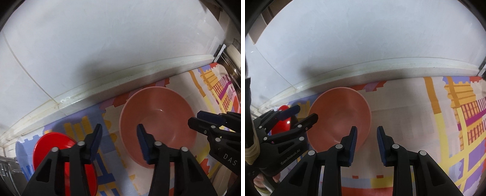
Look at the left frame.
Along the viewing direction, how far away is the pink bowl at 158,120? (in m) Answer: 0.157 metres
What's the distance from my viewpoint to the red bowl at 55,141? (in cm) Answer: 10.8 centimetres
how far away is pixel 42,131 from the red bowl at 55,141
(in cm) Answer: 9.0 centimetres
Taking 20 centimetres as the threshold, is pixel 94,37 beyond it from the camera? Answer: No
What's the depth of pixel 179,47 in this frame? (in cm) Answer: 15.0 centimetres
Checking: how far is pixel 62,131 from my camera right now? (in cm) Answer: 15.5 centimetres
